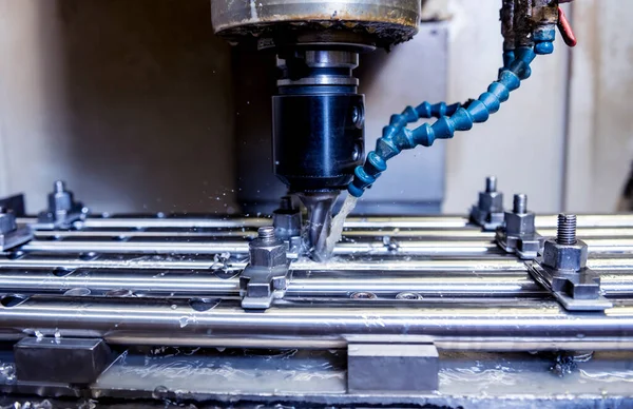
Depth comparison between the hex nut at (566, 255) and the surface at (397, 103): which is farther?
the surface at (397, 103)

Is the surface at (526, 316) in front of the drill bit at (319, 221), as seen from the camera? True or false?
true

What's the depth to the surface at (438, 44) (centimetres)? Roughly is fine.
97 centimetres

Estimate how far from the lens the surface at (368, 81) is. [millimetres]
978 millimetres

